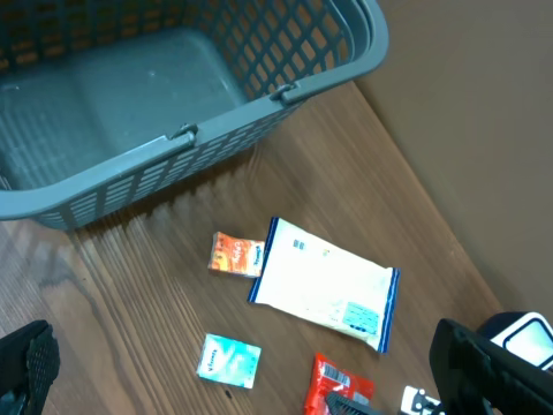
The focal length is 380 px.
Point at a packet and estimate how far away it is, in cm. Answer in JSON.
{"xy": [319, 283], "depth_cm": 56.6}
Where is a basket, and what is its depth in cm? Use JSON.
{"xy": [61, 103], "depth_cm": 50.8}
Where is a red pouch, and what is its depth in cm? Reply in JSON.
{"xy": [332, 379], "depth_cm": 52.9}
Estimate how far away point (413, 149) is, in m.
0.719
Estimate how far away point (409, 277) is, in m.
0.656
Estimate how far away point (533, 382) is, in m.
0.064
